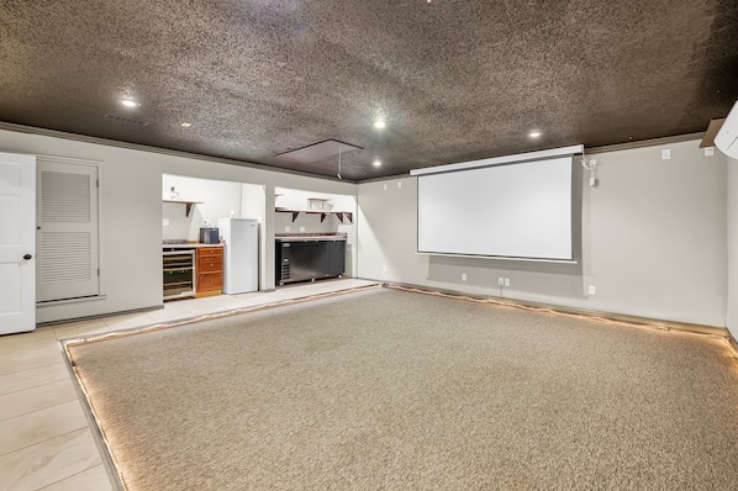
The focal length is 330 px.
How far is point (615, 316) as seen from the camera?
4.28m

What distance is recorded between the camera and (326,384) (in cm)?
250

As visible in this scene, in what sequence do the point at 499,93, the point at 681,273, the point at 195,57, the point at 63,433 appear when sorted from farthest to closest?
the point at 681,273 > the point at 499,93 > the point at 195,57 > the point at 63,433

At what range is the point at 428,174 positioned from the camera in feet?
20.1

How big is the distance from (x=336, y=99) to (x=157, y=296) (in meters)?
3.98

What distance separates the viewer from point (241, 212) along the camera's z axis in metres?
7.11

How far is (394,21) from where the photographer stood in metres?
1.86

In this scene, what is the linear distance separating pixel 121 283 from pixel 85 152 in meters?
1.73

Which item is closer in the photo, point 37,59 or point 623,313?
point 37,59

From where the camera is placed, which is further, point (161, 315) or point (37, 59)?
point (161, 315)

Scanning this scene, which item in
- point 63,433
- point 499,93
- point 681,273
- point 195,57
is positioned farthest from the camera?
point 681,273

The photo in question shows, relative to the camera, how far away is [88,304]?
171 inches

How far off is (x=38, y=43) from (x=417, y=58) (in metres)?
2.42

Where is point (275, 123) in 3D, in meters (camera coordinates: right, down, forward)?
(-1.02, -1.34, 3.71)

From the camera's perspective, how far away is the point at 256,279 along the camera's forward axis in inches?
250

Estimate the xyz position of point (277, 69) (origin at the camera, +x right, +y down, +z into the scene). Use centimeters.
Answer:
(-67, -130, 247)

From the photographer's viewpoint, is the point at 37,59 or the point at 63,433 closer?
the point at 63,433

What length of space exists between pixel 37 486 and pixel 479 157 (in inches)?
220

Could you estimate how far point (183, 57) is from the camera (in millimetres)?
2315

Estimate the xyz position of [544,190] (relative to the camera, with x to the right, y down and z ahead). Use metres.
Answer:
(2.54, -0.79, 4.75)

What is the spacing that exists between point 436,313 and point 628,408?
2.60 metres

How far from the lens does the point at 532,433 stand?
1.86m

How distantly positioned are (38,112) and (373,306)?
4.41 meters
